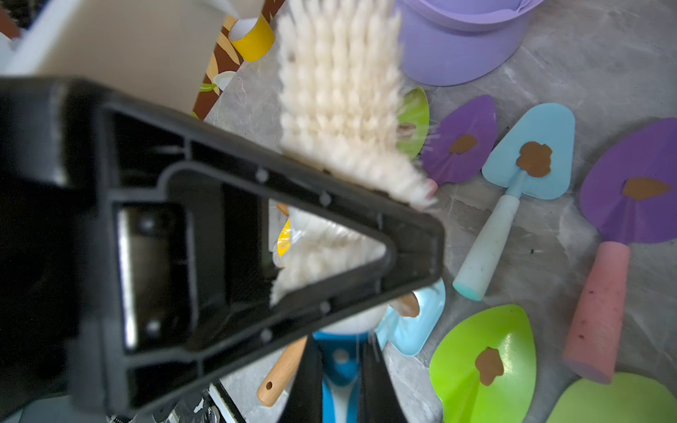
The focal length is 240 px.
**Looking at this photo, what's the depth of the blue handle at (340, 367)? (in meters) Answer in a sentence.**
The range from the camera to the blue handle at (340, 367) is 0.074 meters.

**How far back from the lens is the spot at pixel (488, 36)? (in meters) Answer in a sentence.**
The spot at pixel (488, 36) lies at roughly 0.243 meters from the camera.

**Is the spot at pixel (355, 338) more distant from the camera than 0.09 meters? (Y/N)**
N

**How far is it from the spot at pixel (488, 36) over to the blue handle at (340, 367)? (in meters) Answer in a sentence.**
The vector from the spot at pixel (488, 36) to the blue handle at (340, 367) has a length of 0.312 meters.

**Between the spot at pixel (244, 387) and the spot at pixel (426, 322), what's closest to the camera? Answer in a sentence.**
Between the spot at pixel (244, 387) and the spot at pixel (426, 322), the lens is nearest to the spot at pixel (426, 322).

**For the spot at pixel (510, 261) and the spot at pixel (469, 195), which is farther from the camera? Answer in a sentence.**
Measured from the camera, the farther of the spot at pixel (510, 261) and the spot at pixel (469, 195) is the spot at pixel (469, 195).

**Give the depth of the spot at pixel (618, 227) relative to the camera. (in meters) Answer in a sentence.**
The spot at pixel (618, 227) is at a depth of 0.200 meters.

